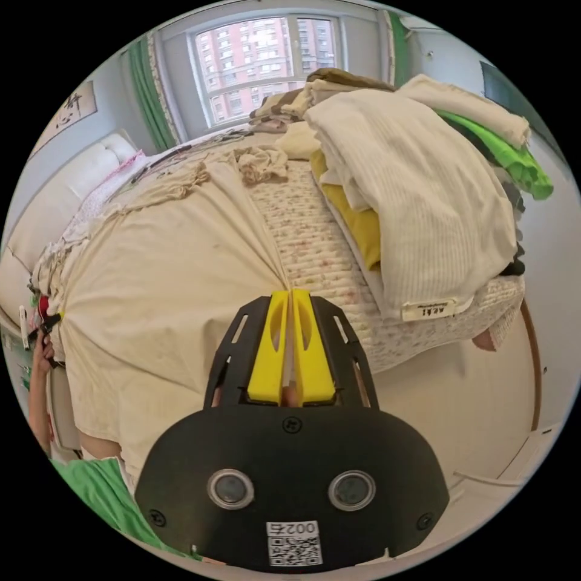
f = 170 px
Question: Which is farther away in this picture, the spot at (x=167, y=191) or the spot at (x=348, y=374)?
Answer: the spot at (x=167, y=191)

Question: Check whether the distance from the camera to the spot at (x=348, y=241) exceeds 0.5 m. Return a boolean.
Answer: false

Question: Is the spot at (x=149, y=264) set back farther from the camera than the spot at (x=379, y=276)? Return a boolean.
Answer: true

Question: camera to the spot at (x=249, y=212) distance pls
Answer: 0.270 m

Question: What's the distance from my viewpoint to the spot at (x=288, y=154)?
Answer: 0.373 m

